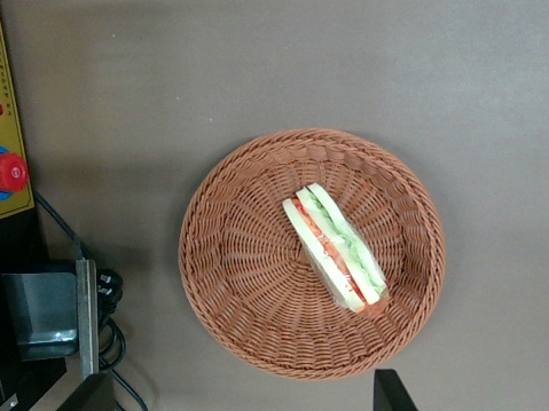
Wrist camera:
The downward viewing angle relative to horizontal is 75°.
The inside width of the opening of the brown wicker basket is 27.4 centimeters.
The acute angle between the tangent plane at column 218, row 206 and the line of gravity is 31°.
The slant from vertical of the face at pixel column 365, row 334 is 41°.
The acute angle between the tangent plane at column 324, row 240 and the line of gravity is 45°.
